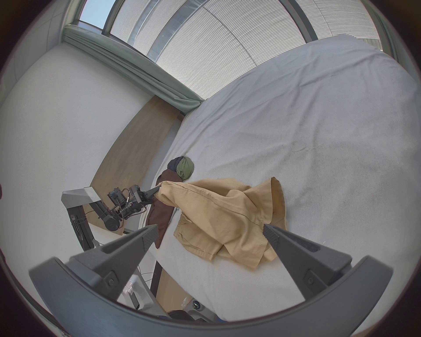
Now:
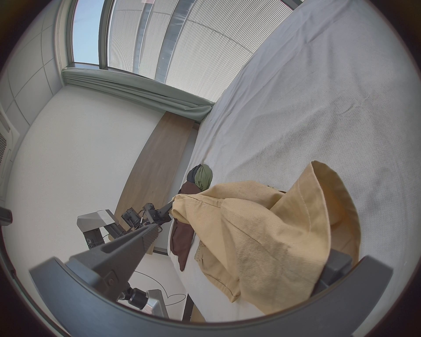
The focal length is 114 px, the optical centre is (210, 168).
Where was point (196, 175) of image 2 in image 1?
[179, 165]
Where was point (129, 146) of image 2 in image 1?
[111, 122]
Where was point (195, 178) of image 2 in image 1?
[178, 167]
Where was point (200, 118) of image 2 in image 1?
[186, 110]
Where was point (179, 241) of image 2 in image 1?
[156, 221]
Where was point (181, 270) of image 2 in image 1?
[157, 247]
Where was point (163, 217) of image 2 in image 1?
[148, 199]
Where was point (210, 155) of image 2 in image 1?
[193, 150]
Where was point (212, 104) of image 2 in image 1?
[201, 101]
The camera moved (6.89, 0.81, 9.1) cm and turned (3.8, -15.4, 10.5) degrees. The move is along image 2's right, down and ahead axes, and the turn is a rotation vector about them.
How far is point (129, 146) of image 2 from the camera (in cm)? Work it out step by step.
Match in image 1: (111, 122)
Lens distortion: too large to triangulate
Estimated depth ≈ 100.1 cm
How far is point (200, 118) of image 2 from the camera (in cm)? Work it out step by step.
Match in image 1: (186, 110)
Lens distortion: too large to triangulate
Estimated depth ≈ 126.3 cm
